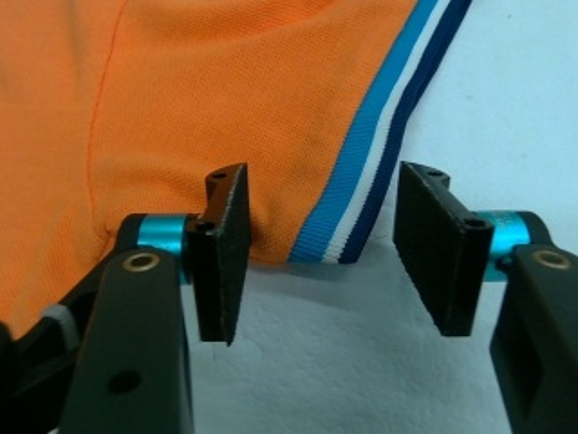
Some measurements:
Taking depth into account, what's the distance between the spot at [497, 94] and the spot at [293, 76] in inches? Somewhere around 2.7 inches.
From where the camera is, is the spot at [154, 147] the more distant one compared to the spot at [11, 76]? no
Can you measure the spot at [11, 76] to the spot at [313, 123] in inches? My estimate is 4.7 inches.
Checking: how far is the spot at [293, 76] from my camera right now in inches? I'd estimate 5.3 inches.
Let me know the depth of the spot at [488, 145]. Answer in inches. The depth is 4.9 inches.
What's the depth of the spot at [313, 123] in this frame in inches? Approximately 4.9 inches.
